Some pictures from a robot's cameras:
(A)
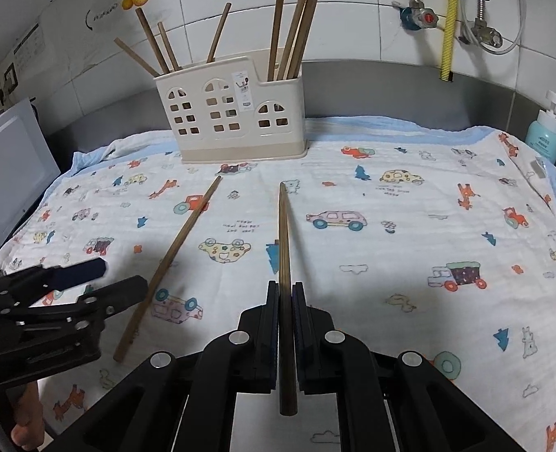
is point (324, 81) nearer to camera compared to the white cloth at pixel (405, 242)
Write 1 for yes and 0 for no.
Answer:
0
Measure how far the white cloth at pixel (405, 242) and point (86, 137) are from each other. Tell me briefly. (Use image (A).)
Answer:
Looks like 666 millimeters.
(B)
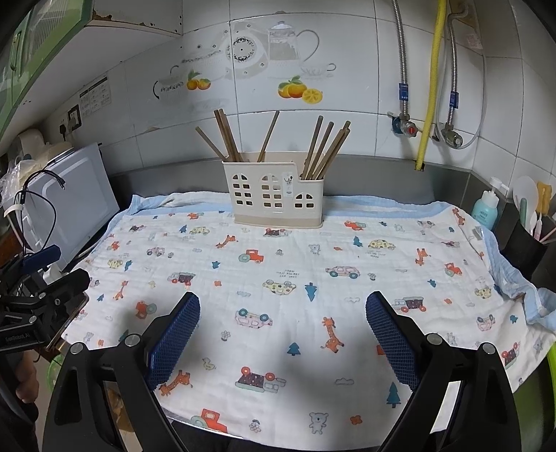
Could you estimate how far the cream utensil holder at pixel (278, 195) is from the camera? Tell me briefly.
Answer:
The cream utensil holder at pixel (278, 195) sits about 426 millimeters away.
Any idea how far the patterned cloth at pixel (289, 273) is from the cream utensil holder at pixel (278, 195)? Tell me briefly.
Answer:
Approximately 152 millimeters.
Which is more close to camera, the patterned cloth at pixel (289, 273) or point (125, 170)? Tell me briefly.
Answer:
The patterned cloth at pixel (289, 273), it seems.
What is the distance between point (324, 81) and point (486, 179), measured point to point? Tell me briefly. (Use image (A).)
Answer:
My estimate is 291 millimeters.
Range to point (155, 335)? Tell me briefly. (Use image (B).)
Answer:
Estimated at 72 millimeters.
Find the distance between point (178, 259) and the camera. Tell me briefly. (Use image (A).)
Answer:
I'd estimate 221 millimeters.
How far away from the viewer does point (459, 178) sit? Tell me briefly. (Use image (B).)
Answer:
I'd estimate 454 millimeters.
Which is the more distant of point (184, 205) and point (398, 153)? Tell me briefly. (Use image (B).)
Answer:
Point (184, 205), it's more distant.
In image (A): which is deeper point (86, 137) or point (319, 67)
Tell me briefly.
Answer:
Point (86, 137) is the more distant one.
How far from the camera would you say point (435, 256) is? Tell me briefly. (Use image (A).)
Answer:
Maybe 184 millimeters.
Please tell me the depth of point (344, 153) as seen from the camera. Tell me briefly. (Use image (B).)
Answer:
Close to 509 millimeters.
